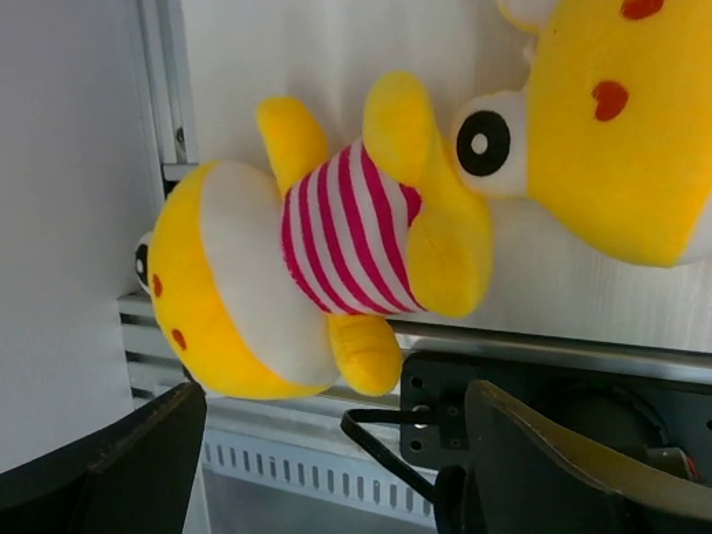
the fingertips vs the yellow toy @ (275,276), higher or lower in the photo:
Lower.
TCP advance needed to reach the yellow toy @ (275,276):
92 millimetres.
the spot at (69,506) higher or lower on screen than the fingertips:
Lower.
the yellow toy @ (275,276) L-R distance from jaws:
Left: 27 millimetres.
